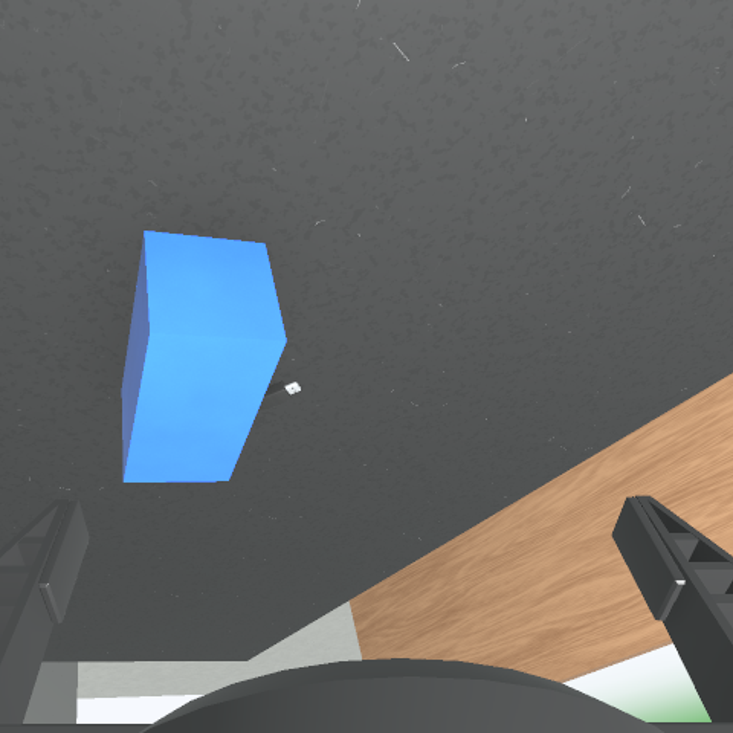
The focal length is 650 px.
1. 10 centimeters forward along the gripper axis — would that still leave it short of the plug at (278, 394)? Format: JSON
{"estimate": true}
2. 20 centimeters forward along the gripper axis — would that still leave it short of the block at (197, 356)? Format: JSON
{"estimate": false}
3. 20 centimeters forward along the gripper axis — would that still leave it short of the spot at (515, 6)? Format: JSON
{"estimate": false}
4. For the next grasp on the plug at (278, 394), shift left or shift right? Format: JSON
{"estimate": "left"}
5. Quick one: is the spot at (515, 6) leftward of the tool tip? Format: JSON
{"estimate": false}
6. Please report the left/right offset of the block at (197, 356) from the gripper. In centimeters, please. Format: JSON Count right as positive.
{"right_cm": -4.8}
